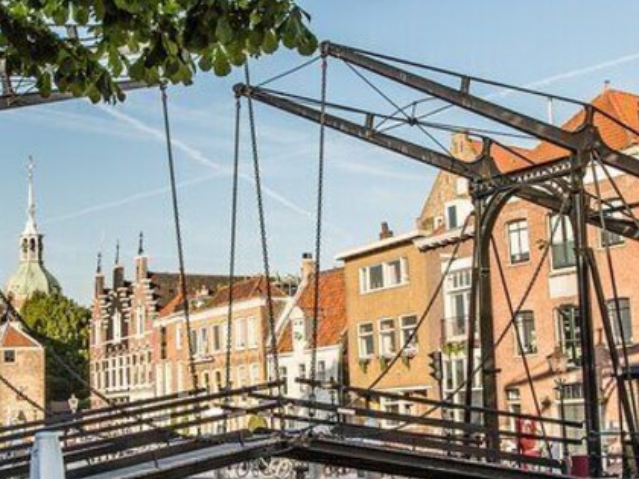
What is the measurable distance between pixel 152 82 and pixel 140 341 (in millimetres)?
64810

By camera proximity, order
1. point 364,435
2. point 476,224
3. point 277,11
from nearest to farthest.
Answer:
1. point 277,11
2. point 364,435
3. point 476,224

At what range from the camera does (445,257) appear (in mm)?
41879

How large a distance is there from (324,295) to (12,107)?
37.5m

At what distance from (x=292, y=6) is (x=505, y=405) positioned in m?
33.3

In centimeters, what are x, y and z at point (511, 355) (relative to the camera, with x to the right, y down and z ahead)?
(613, 369, 3855)

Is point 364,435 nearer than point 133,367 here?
Yes

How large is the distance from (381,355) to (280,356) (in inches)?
369

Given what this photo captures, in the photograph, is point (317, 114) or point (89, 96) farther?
point (317, 114)

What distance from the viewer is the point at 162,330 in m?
67.5

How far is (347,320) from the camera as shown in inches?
1880

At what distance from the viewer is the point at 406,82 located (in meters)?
19.3

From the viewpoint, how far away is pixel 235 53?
6.40 meters

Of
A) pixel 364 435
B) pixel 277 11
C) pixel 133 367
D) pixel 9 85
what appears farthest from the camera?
pixel 133 367

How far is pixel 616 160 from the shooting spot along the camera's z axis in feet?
64.9

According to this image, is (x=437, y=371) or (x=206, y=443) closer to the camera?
(x=206, y=443)

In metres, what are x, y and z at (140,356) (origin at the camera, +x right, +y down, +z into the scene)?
(-10.47, 6.86, 70.86)

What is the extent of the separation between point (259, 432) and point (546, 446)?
688 cm

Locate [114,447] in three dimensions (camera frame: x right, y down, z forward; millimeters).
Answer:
(-2690, 2740, 15867)

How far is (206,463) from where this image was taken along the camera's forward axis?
1662 cm

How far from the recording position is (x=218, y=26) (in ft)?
20.2

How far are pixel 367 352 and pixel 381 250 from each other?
398cm

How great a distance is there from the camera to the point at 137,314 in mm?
70641
